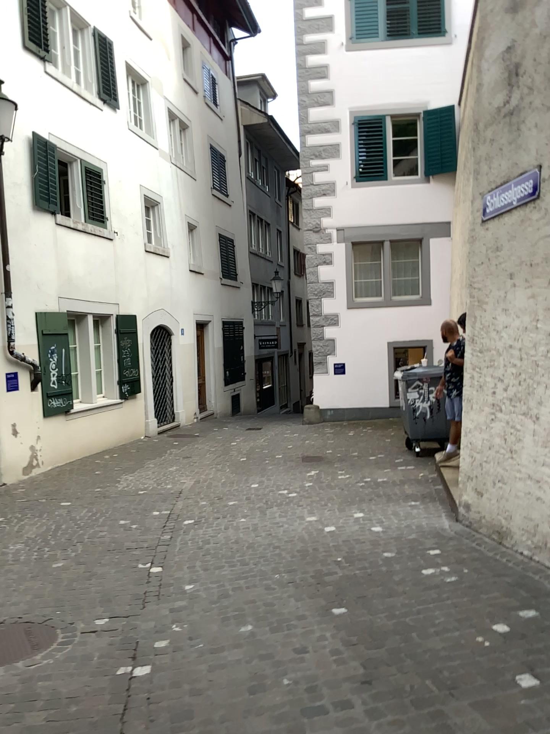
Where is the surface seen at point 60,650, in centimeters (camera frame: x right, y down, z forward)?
(-118, 160, 334)

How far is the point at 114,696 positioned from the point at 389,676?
1287mm

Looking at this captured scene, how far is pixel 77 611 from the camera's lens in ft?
13.0

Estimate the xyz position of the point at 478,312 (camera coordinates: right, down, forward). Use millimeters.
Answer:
(1633, -370, 4852)

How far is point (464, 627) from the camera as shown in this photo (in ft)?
10.8

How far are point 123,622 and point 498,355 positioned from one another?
128 inches

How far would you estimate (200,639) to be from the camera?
3420 mm

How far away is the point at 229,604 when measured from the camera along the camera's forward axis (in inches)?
155

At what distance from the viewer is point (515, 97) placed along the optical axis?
4.50 meters

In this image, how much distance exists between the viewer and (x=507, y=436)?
4520 mm

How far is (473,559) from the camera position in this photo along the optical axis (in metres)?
4.48

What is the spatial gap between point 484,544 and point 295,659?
2.30m

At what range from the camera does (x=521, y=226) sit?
439 centimetres

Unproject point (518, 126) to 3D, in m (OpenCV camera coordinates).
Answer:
(1.80, -1.71, 4.47)

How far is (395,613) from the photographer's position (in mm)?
3570
